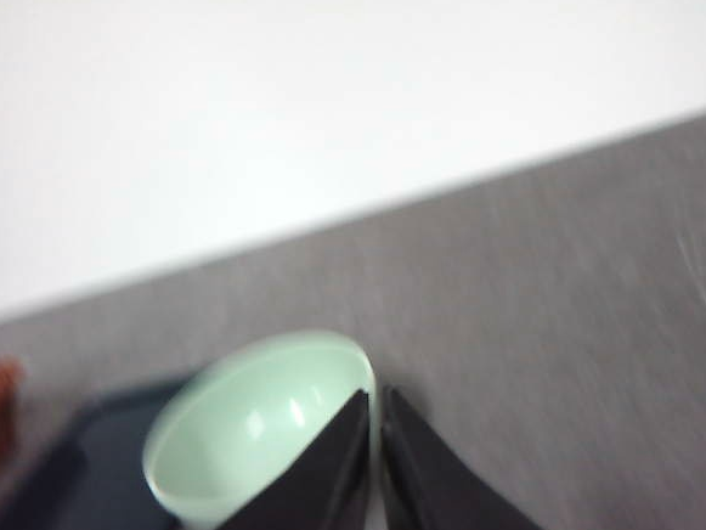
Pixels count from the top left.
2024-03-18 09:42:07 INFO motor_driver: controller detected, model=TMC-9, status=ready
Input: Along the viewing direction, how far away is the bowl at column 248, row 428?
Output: 32.5 cm.
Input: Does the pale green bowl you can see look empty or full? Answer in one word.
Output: Empty
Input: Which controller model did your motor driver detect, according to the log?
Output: The motor driver detected controller model TMC-9.
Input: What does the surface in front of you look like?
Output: It is a plain grey surface with a bright white area beyond it.
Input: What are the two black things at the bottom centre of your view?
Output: They are the fingers of my gripper.
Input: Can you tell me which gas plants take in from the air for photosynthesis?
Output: Carbon dioxide
